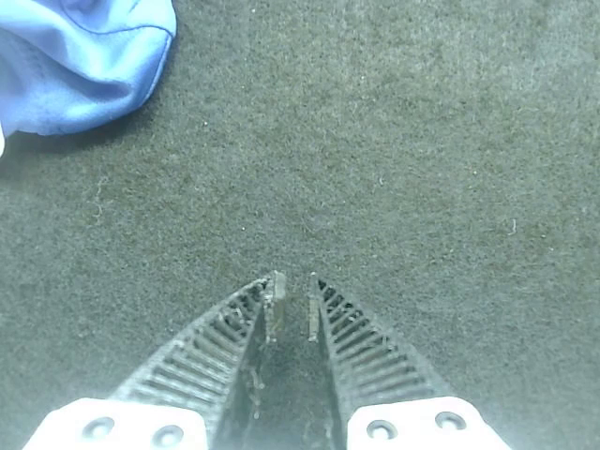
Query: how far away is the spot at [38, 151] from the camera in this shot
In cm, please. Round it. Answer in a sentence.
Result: The z-distance from the camera to the spot at [38, 151] is 16cm.
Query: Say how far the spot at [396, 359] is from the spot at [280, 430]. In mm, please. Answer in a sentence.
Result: The 3D distance between the spot at [396, 359] and the spot at [280, 430] comes to 68mm.
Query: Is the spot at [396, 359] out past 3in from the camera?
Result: yes
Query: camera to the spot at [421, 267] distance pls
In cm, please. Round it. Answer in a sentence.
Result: The camera sees the spot at [421, 267] at a depth of 14cm.
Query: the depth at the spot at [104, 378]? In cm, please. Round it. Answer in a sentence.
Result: The estimated depth of the spot at [104, 378] from the camera is 15cm.
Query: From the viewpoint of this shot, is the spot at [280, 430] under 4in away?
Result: no
